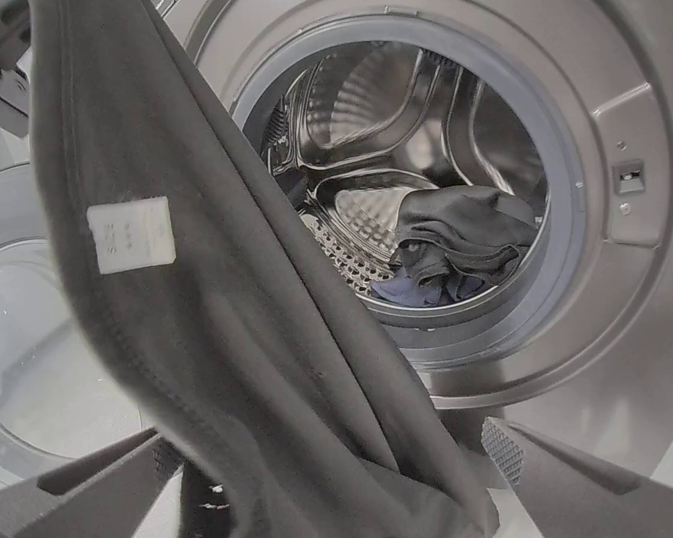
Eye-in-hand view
Looking at the point at (602, 190) and the point at (567, 276), the camera sits closer to the point at (602, 190).
Measured from the camera, the point at (569, 376) sits behind the point at (466, 37) by 84 mm.
The point at (464, 218) lies at roughly 321 mm from the camera.
The point at (351, 113) lies at roughly 484 mm from the camera.
The picture puts the point at (480, 40) at a depth of 149 mm.
The real-world distance between the point at (351, 113) and the point at (602, 190) is approximately 413 mm.
